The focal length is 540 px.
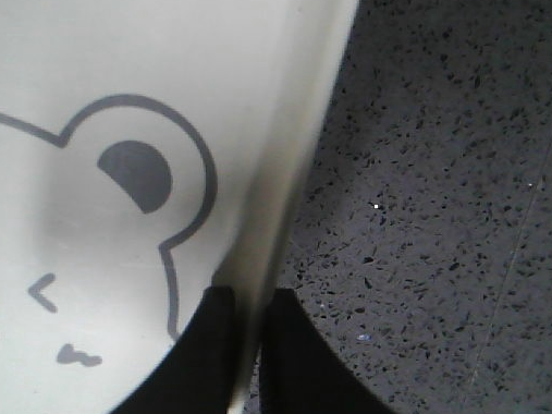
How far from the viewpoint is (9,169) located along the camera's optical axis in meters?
0.123

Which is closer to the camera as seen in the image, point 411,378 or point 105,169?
point 105,169

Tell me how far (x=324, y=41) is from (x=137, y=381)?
95 millimetres

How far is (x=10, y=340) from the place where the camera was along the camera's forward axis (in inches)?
5.35

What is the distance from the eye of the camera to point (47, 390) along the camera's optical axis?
5.50 inches

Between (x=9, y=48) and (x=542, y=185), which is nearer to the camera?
(x=9, y=48)

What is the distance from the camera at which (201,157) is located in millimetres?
123

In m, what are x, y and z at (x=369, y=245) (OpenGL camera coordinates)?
(0.037, -0.015, -0.215)

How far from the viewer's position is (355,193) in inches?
8.38

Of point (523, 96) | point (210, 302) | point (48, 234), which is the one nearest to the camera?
point (210, 302)

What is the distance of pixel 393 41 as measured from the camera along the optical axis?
20.7 cm

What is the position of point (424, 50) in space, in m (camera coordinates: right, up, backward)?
(0.056, 0.059, -0.207)

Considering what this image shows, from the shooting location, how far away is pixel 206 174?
124mm

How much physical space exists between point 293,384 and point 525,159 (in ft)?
0.540

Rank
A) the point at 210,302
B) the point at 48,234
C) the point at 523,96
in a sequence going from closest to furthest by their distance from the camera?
1. the point at 210,302
2. the point at 48,234
3. the point at 523,96

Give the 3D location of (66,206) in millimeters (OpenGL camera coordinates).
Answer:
(-49, 0, -126)

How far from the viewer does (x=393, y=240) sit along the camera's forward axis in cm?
21.4

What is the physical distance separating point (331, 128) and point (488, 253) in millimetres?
77

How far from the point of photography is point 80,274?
5.13 inches

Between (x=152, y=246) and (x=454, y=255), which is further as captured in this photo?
(x=454, y=255)

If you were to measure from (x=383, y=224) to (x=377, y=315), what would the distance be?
0.119 feet

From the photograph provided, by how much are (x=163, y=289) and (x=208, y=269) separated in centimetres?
1.2

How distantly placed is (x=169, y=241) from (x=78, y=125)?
34 mm
